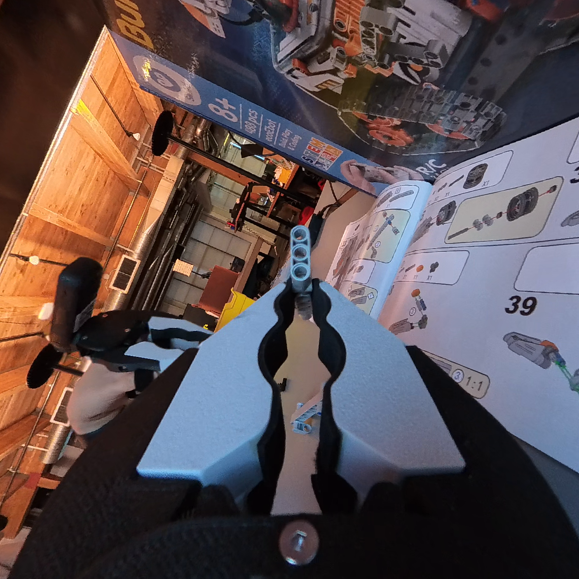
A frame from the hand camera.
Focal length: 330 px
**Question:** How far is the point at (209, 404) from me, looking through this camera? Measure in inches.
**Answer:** approx. 3.0 inches

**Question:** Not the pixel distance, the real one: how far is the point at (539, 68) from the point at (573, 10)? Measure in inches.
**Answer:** approx. 0.9 inches

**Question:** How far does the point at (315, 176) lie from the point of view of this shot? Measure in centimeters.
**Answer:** approx. 397.8 centimeters

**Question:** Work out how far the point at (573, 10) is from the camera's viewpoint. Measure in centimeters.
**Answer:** approx. 9.6 centimeters

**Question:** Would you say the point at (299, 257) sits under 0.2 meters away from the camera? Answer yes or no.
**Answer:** yes

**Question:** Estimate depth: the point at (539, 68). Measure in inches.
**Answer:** approx. 4.6 inches

